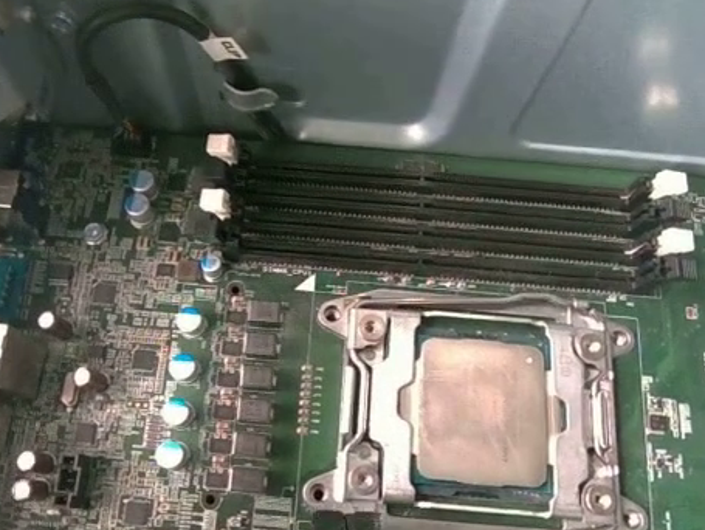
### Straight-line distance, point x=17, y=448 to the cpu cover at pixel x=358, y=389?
About 105mm.

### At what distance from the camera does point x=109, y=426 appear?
About 181mm.

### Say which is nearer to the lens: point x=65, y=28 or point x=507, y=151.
Point x=65, y=28.

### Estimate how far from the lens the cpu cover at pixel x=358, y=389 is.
About 188mm.

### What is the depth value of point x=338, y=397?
About 191mm.

